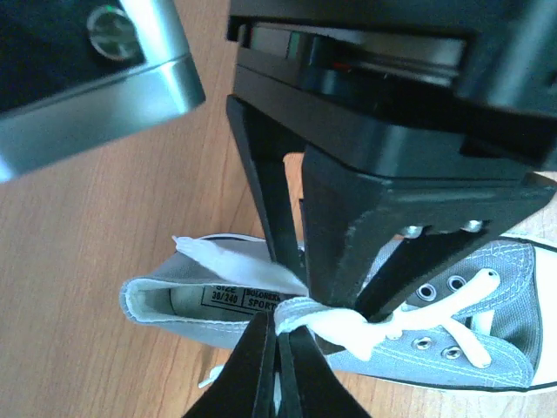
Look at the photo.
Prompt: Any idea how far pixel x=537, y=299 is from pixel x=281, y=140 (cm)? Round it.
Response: Roughly 15 cm.

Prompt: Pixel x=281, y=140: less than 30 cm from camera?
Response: yep

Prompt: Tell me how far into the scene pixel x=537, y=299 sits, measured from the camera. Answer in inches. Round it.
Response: About 7 in from the camera.

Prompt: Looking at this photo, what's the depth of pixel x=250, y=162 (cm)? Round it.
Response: 11 cm, roughly.

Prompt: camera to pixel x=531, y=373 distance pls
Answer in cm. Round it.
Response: I'd say 17 cm.

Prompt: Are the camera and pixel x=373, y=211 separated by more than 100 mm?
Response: nope

